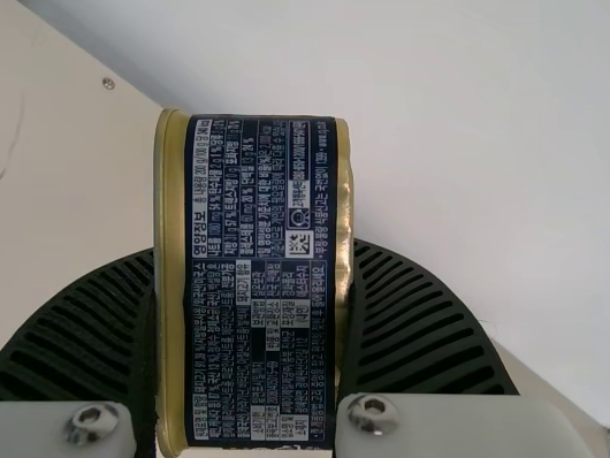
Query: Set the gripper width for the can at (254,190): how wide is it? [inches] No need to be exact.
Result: 2 in
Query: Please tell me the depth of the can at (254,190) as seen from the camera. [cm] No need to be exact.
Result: 10 cm
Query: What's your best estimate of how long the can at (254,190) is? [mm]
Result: 80 mm
